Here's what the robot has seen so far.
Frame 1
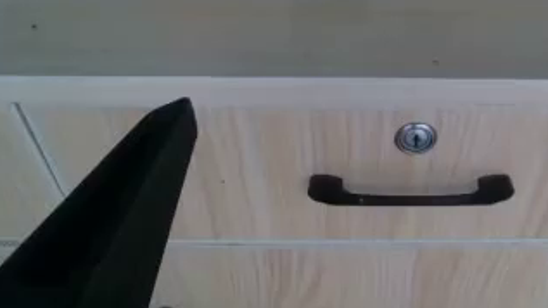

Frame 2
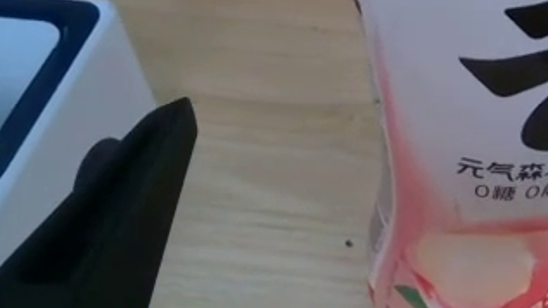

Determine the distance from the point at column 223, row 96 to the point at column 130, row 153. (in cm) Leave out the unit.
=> 15.9
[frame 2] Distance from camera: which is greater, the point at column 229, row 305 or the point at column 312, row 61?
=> point at column 312, row 61
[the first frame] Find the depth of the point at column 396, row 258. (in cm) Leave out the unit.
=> 31.4
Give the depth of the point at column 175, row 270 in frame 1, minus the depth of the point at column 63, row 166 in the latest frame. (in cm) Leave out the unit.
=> 12.9
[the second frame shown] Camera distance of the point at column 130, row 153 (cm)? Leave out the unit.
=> 10.4
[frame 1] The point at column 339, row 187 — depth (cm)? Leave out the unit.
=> 26.9
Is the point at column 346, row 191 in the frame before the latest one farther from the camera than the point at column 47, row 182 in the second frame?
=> yes
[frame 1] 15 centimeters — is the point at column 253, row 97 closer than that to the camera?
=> no
